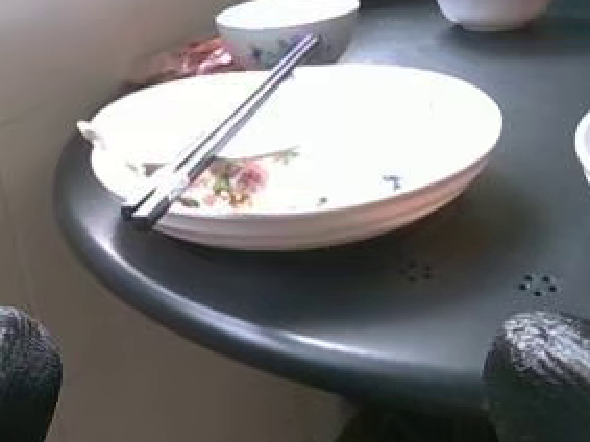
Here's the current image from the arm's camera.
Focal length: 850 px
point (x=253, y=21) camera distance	63.0 cm
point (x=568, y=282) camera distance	35.8 cm
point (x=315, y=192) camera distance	44.0 cm
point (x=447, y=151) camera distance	45.5 cm
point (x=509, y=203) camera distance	42.6 cm
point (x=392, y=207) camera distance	37.4 cm
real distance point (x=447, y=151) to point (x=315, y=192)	7.4 cm
